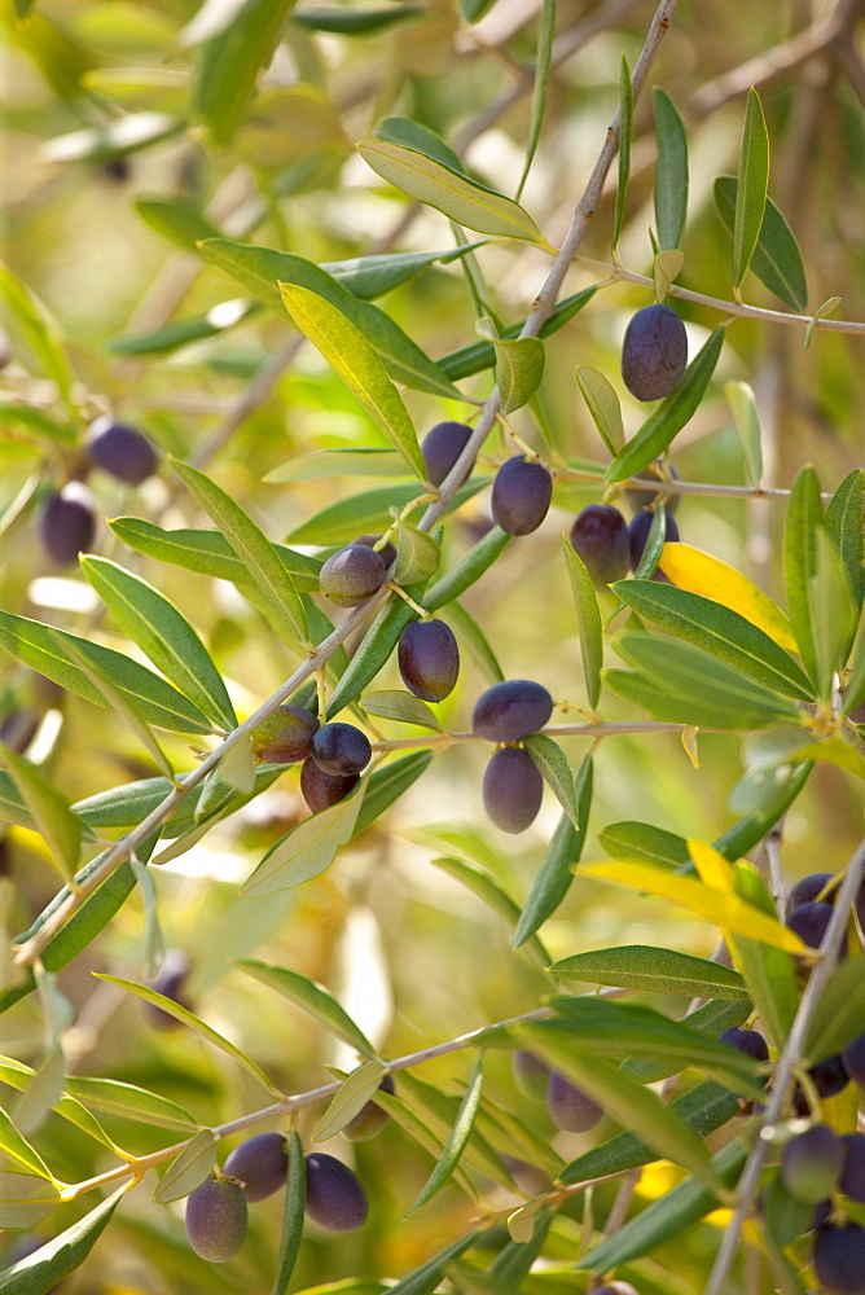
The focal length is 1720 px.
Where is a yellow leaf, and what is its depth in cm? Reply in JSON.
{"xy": [699, 901], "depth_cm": 28.3}
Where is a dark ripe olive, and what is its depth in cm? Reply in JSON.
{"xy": [654, 352], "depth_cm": 33.8}
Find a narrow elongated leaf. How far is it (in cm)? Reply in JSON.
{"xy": [718, 632], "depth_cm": 32.3}
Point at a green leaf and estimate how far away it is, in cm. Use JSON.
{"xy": [337, 295], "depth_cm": 36.3}
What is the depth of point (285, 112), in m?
0.532
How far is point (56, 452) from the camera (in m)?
0.499
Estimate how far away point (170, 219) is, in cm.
49.8
